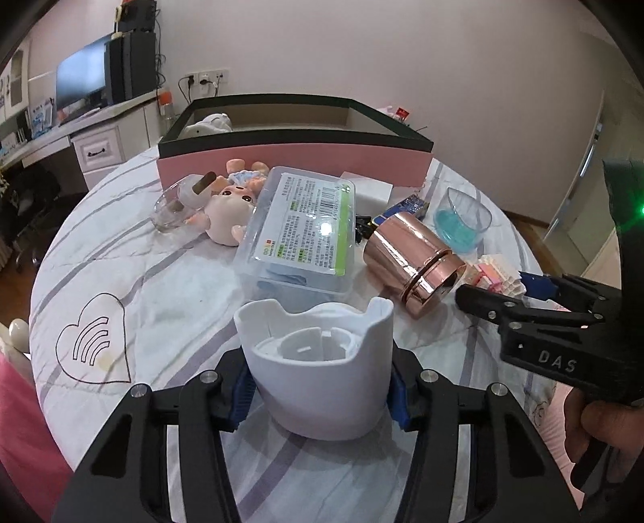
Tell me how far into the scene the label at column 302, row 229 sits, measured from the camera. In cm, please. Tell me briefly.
The estimated depth of the label at column 302, row 229 from the camera is 12.9 cm.
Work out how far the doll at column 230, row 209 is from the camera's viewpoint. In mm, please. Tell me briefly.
The camera is separated from the doll at column 230, row 209 by 148 mm.
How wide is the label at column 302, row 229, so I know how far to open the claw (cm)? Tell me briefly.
The label at column 302, row 229 has a width of 4.4 cm.
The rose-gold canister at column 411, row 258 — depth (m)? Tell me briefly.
The camera is separated from the rose-gold canister at column 411, row 258 by 0.131 m.
